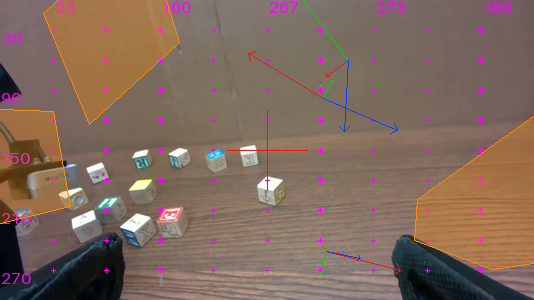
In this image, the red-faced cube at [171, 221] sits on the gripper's left.
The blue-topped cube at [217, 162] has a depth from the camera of 526 mm.
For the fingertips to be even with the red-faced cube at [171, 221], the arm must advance 218 mm.
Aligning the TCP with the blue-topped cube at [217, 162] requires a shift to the left.
